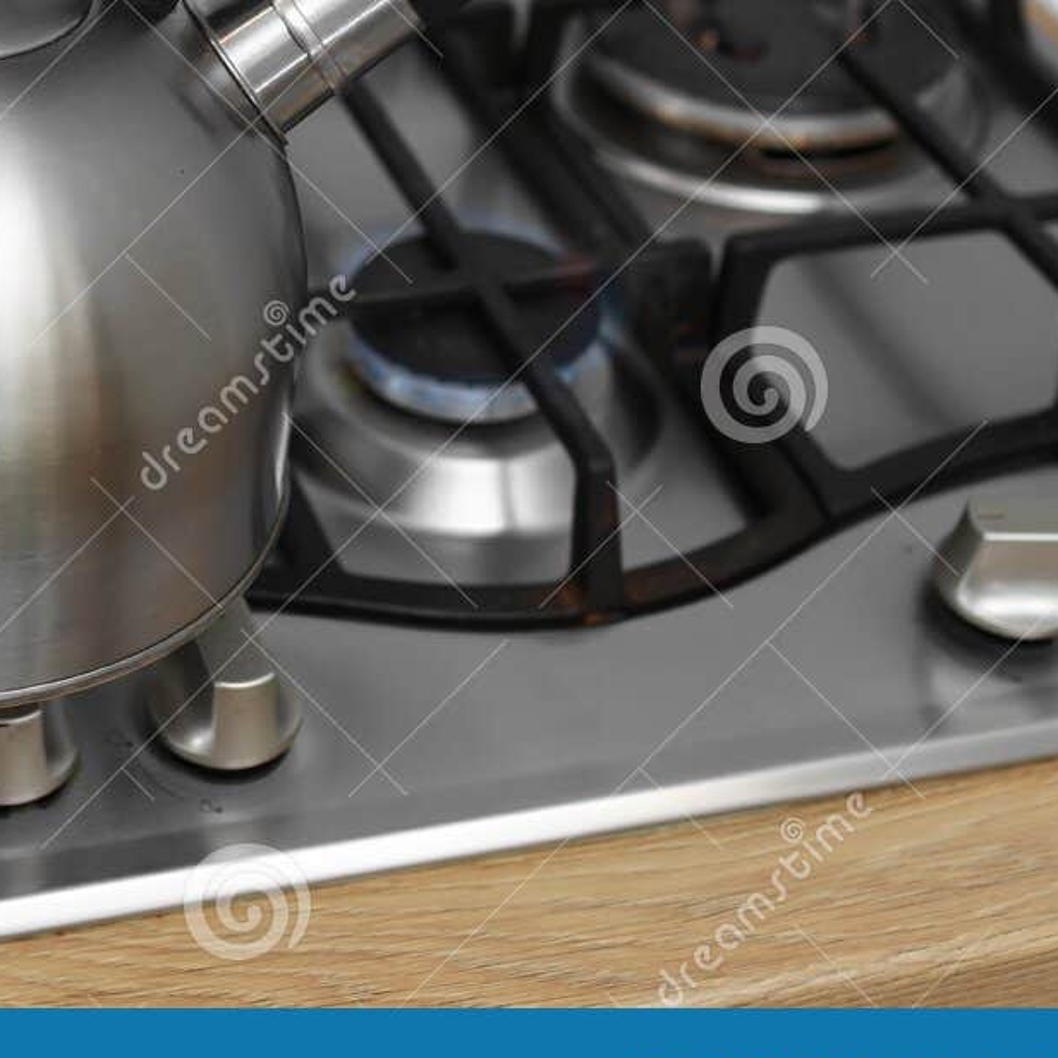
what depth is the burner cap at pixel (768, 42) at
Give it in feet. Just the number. 4.0
